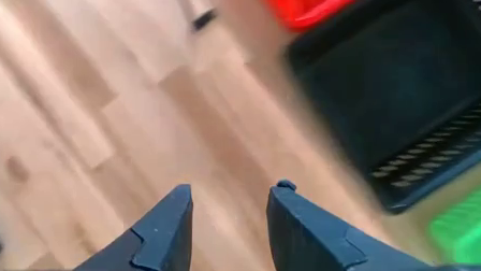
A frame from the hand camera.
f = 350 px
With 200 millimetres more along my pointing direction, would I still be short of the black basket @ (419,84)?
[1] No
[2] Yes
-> 2
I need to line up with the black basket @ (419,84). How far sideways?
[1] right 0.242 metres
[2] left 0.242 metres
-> 1
